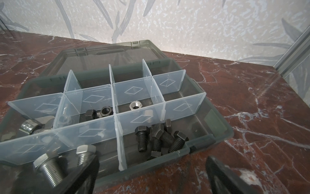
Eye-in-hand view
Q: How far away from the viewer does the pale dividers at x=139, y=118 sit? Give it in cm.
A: The depth is 16.5 cm.
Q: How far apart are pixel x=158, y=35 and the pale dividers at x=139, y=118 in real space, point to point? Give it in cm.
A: Around 34.6 cm.
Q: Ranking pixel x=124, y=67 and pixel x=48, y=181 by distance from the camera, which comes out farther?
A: Pixel x=124, y=67 sits farther back.
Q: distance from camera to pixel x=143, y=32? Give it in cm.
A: Looks like 41.1 cm.
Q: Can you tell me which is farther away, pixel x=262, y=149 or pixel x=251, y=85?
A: Probably pixel x=251, y=85.
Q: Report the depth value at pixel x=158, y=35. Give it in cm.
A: 40.6 cm, roughly.
